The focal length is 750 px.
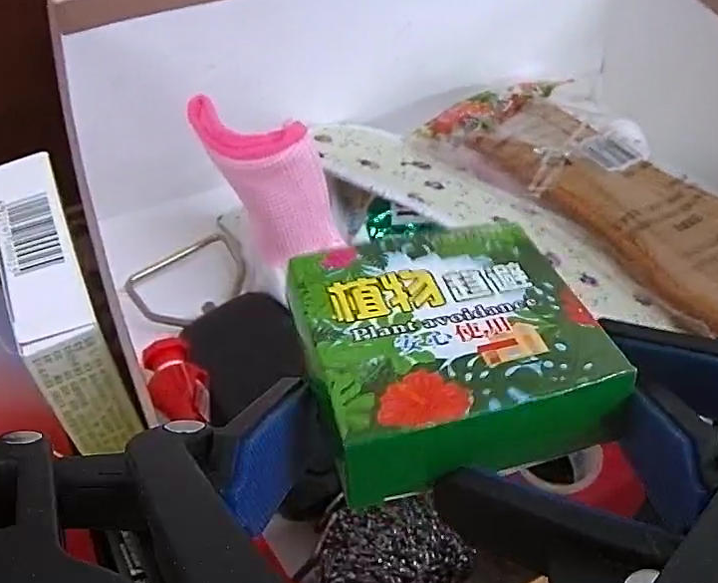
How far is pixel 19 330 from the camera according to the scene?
0.161 m

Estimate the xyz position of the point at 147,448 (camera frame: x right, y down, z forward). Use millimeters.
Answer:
(-30, 22, 101)

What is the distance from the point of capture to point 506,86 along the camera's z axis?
0.378m

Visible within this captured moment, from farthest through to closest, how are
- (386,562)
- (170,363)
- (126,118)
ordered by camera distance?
(126,118) → (170,363) → (386,562)

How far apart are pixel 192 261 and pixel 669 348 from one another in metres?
0.218

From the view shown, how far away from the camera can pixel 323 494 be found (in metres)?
0.246

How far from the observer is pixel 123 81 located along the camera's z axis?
28.5 cm

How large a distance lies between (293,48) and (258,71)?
0.018 meters

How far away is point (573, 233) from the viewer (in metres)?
0.306

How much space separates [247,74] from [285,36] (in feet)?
0.077

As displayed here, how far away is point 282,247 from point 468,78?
0.156 m

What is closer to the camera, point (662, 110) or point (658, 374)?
point (658, 374)

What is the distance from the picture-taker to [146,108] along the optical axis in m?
0.300

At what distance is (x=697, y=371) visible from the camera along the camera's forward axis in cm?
14.3

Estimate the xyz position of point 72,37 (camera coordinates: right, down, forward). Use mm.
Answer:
(-113, -94, 260)

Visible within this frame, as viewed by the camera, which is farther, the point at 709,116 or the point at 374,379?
the point at 709,116

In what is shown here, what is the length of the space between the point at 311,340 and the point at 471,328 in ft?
0.102

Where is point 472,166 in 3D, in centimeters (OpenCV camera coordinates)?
(5.1, -5.6, 33.1)

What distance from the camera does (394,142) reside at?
13.84 inches

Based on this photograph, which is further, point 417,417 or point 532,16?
point 532,16

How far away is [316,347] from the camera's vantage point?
5.59 inches

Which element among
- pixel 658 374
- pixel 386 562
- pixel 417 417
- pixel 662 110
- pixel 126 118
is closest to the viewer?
pixel 417 417

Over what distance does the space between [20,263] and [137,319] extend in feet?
0.405
